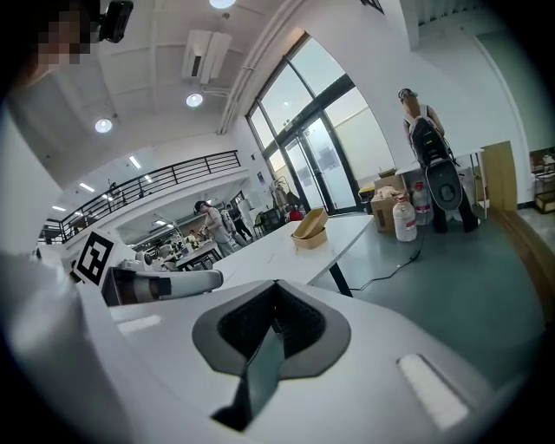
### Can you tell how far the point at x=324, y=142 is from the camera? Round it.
It's roughly 2.8 m from the lens.

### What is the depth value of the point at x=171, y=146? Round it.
Somewhere near 4.0 m.

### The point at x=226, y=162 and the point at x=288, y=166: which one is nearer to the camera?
That would be the point at x=288, y=166.

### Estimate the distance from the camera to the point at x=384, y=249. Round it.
I'd say 1.3 m.

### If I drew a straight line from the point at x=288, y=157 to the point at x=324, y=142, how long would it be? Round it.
They're about 1.3 m apart.

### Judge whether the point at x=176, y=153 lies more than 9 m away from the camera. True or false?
False

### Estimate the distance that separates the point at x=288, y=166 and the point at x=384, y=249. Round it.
3.3 m or so.

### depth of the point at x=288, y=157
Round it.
It's roughly 3.8 m from the lens.

